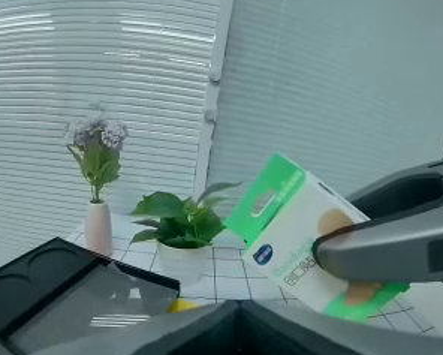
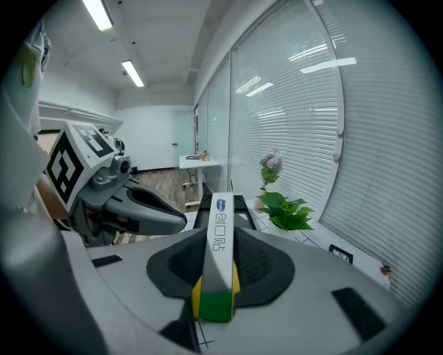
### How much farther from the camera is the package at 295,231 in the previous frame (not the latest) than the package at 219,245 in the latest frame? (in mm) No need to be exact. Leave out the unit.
41

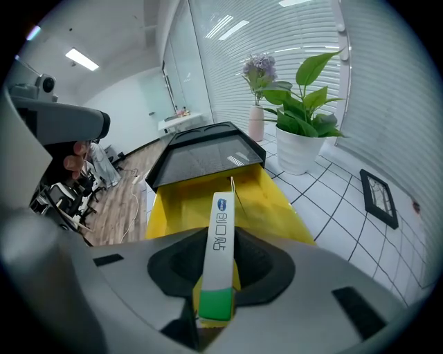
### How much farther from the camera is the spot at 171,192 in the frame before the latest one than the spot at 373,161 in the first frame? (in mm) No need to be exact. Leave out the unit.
1680

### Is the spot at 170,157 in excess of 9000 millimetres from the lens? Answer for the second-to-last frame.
Nope.

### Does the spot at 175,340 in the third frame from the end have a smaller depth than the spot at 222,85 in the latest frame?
Yep.

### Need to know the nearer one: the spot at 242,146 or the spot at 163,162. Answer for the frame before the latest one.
spot at 242,146

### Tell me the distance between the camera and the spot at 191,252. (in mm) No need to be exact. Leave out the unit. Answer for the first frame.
372

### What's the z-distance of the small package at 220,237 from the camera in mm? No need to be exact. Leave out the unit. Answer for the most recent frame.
85

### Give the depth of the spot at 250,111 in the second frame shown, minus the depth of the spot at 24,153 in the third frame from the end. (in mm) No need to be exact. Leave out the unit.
242

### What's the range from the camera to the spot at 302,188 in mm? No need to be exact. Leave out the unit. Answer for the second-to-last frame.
502

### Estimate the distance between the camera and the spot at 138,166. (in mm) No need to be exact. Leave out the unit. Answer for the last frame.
2295

